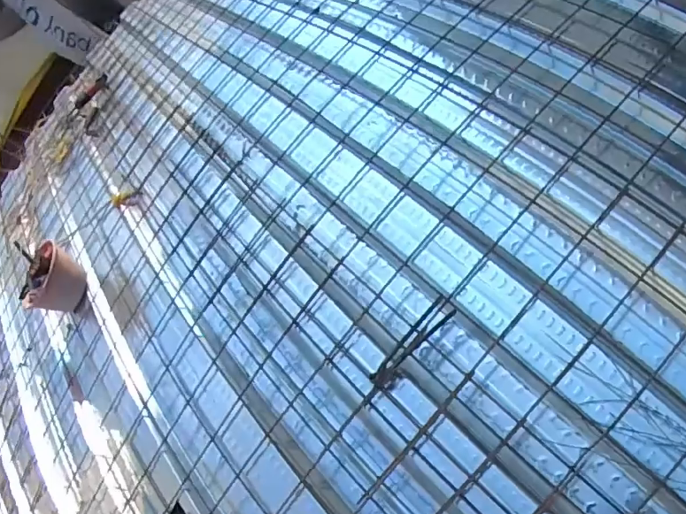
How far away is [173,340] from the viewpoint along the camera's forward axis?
1.620m

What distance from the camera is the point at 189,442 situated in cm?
148.6

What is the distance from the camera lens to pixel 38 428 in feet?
6.498

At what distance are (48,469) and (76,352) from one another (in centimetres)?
48.6

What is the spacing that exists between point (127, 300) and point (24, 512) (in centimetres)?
104.6

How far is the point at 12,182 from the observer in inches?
115.37

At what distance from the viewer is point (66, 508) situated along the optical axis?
1.694 m

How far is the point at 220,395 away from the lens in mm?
1444

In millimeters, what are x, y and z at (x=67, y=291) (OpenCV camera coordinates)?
(-1051, 85, 1865)

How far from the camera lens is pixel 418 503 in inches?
42.90

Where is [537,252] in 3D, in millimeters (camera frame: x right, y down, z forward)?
(429, -15, 1158)

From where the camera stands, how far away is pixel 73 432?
1.834m

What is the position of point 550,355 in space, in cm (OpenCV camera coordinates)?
(42.0, 19.8, 103.7)

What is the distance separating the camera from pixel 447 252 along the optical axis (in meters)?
1.219
